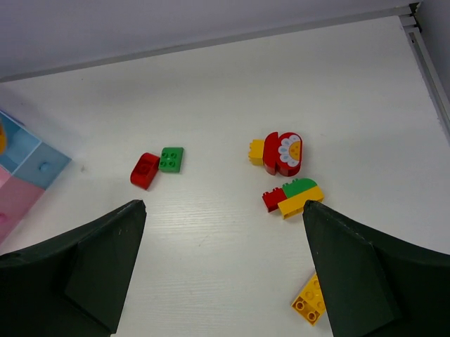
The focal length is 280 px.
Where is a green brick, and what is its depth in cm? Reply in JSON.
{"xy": [171, 159], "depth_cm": 47.2}
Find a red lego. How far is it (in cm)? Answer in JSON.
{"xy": [145, 168], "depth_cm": 47.1}
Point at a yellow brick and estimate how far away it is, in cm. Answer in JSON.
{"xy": [291, 206], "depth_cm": 38.9}
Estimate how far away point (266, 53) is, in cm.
54.5
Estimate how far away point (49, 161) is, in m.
0.498
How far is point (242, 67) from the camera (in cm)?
54.2
